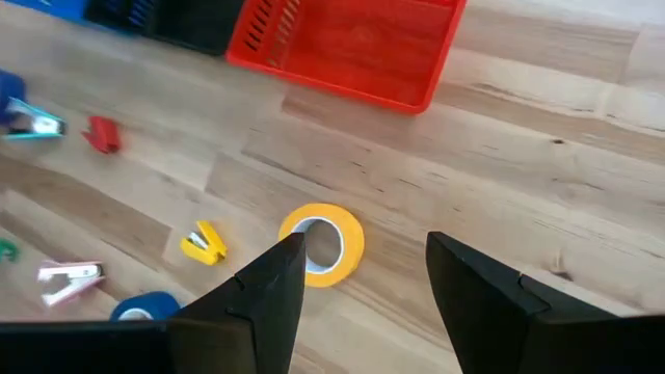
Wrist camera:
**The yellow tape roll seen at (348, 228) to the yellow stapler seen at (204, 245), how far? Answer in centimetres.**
It comes to 13 centimetres.

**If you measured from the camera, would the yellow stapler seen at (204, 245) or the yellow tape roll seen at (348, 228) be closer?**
The yellow tape roll is in front.

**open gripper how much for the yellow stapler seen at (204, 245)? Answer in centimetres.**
Somewhere near 3 centimetres.

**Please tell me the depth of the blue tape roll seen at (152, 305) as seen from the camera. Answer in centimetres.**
29 centimetres, roughly.

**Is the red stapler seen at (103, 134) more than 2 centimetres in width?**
Yes.

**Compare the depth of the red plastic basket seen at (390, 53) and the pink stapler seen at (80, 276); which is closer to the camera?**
It looks like the red plastic basket is nearer.

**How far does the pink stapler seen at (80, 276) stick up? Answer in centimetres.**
Its top is 2 centimetres up.

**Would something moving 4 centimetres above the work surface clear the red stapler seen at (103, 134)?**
Yes.

